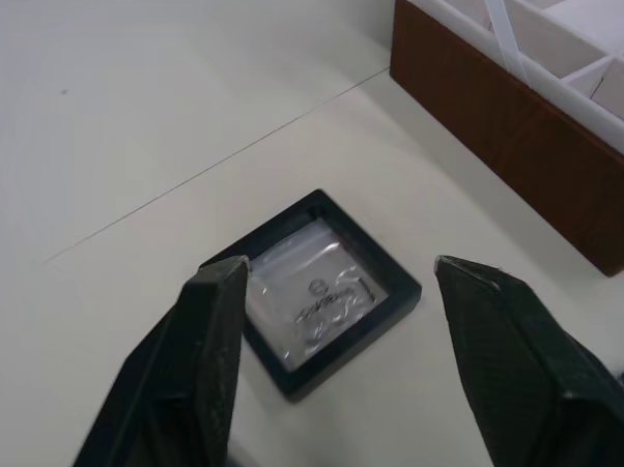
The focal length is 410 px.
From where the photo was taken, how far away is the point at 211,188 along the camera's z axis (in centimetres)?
23.5

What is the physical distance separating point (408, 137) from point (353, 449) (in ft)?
0.537

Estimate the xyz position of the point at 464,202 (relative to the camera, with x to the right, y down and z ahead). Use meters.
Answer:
(0.077, -0.016, 0.206)

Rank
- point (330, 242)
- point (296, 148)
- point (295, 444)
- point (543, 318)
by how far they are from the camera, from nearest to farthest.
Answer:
point (543, 318)
point (295, 444)
point (330, 242)
point (296, 148)

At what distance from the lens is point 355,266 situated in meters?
0.185

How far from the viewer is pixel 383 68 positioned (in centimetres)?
27.0

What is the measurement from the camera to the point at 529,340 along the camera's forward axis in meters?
0.062

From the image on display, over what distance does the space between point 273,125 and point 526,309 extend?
21.3 centimetres

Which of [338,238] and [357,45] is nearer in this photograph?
[338,238]

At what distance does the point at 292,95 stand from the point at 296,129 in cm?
3.3

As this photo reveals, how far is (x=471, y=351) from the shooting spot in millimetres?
80

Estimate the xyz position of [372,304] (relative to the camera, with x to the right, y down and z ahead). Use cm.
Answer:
(2.5, 3.0, 17.2)

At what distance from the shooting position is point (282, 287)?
18.7cm

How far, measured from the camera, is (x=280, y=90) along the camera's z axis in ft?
0.899

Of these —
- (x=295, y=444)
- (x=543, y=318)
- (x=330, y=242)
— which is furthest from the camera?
(x=330, y=242)

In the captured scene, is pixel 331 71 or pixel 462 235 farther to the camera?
pixel 331 71

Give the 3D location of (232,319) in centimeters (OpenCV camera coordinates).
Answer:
(-1.5, 1.6, 7.8)

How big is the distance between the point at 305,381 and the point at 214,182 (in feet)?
0.435

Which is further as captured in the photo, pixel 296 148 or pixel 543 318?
pixel 296 148

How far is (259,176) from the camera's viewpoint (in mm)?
235

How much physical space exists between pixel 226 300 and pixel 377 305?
10.0cm

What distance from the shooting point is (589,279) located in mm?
175
